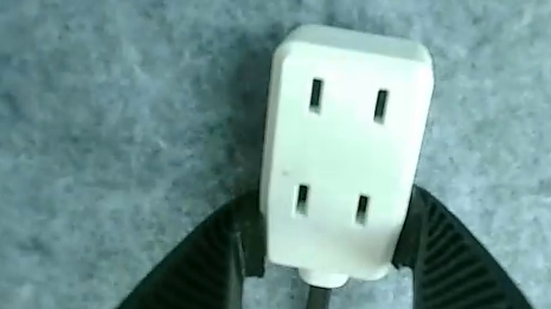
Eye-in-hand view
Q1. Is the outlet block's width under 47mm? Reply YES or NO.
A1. YES

